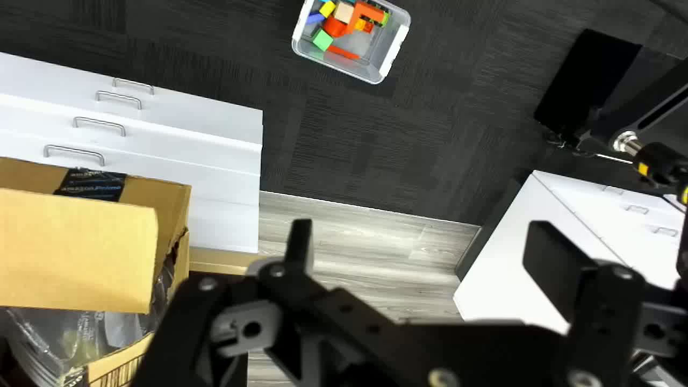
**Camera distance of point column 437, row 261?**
approx. 206.0 centimeters

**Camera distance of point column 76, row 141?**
approx. 88.6 centimeters

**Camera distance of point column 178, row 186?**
approx. 54.8 centimeters

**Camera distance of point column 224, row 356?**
approx. 11.0 centimeters

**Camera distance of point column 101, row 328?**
approx. 45.1 centimeters

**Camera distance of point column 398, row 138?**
approx. 162.3 centimeters

